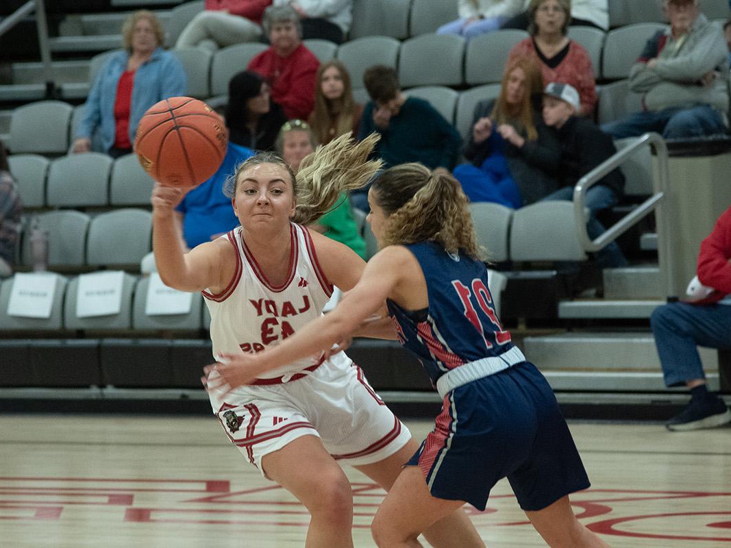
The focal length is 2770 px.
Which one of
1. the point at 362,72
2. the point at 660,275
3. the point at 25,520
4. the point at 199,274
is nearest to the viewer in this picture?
the point at 199,274

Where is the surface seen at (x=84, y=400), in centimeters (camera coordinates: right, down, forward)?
(-153, 69, 1510)

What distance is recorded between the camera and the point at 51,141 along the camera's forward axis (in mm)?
18596

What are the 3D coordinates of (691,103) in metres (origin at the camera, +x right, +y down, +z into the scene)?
(1.76, -0.92, 14.94)

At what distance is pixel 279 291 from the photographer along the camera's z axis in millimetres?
6645

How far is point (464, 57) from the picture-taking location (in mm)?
17312

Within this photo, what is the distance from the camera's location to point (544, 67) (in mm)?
15311

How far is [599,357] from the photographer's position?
43.9 feet

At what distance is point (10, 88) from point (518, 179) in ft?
22.3

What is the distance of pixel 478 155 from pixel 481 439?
9.39 metres

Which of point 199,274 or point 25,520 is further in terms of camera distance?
point 25,520

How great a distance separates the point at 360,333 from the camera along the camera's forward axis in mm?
6504

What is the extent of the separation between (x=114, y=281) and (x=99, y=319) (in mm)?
228

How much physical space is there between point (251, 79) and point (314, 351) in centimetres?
990

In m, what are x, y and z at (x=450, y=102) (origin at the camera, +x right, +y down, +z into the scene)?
(0.50, -1.01, 16.23)

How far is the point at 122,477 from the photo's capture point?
1064cm

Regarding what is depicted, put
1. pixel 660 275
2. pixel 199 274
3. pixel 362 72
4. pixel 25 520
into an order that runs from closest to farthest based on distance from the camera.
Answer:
pixel 199 274 < pixel 25 520 < pixel 660 275 < pixel 362 72

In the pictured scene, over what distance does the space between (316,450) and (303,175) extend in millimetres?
1139

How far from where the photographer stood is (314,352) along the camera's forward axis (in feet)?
19.1

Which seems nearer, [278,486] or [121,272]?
[278,486]

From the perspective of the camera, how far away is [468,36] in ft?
57.9

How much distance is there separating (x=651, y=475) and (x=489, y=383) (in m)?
4.29

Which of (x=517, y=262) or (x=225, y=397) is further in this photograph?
(x=517, y=262)
